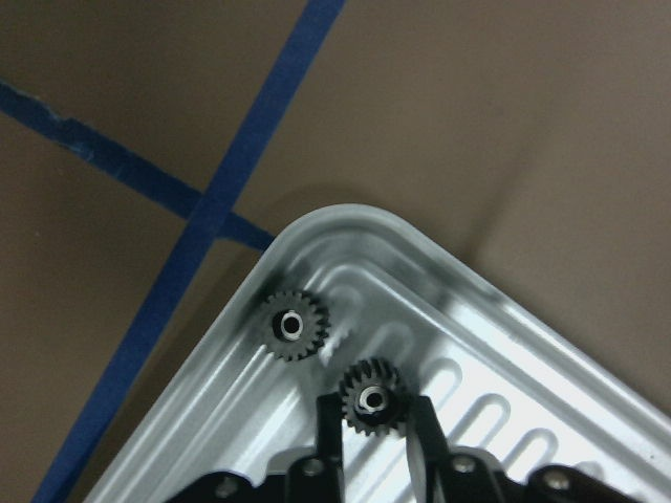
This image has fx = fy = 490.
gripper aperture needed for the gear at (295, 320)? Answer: Approx. 2.0cm
